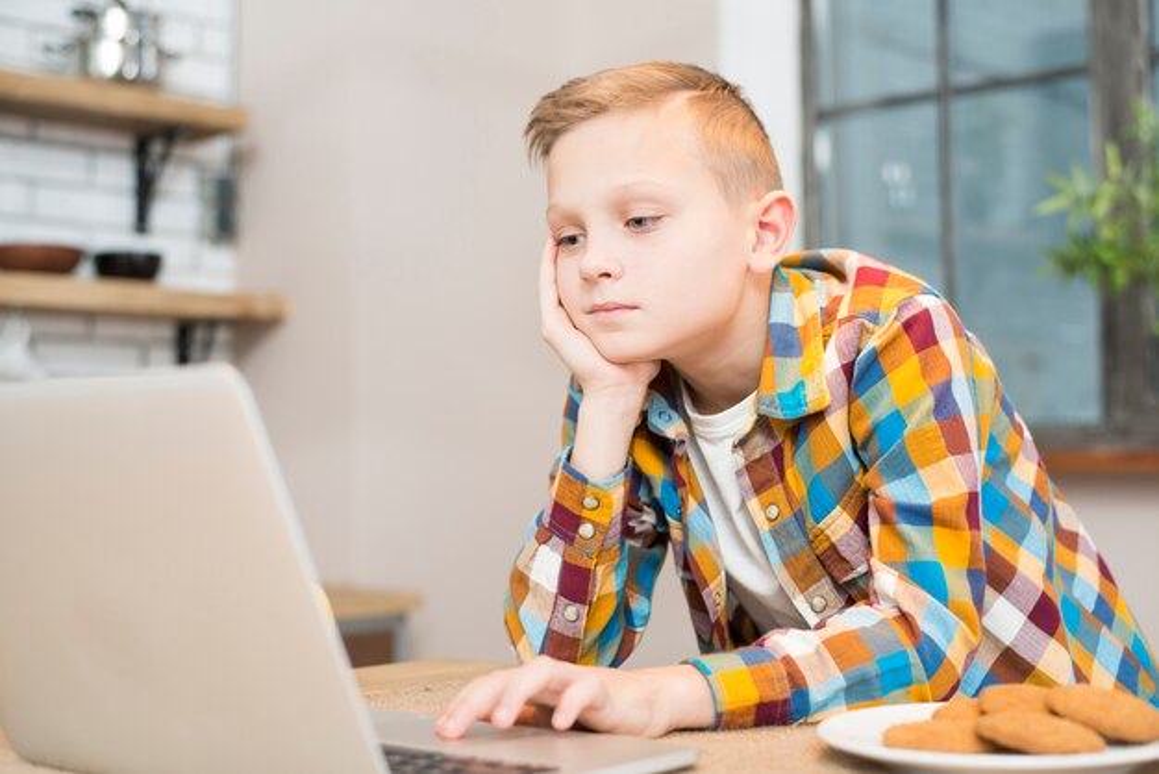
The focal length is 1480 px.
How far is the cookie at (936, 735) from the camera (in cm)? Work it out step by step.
Endpoints: (881, 740), (990, 745)
True span ≈ 6.1 cm
Apparent span = √((990 - 881)² + (745 - 740)²) = 109 px
Distance from the camera = focal length × true span / apparent span = 1480 × 6.1 / 109 = 82.8 cm
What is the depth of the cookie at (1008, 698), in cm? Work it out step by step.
Endpoints: (977, 699), (1046, 697)
True span ≈ 4.0 cm
Apparent span = √((1046 - 977)² + (699 - 697)²) = 69 px
Distance from the camera = focal length × true span / apparent span = 1480 × 4.0 / 69 = 85.8 cm
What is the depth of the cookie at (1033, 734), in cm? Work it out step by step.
Endpoints: (975, 729), (1102, 738)
True span ≈ 6.9 cm
Apparent span = √((1102 - 975)² + (738 - 729)²) = 127 px
Distance from the camera = focal length × true span / apparent span = 1480 × 6.9 / 127 = 80.4 cm
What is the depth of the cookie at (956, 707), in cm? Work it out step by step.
Endpoints: (934, 711), (980, 714)
True span ≈ 2.8 cm
Apparent span = √((980 - 934)² + (714 - 711)²) = 46 px
Distance from the camera = focal length × true span / apparent span = 1480 × 2.8 / 46 = 90.1 cm
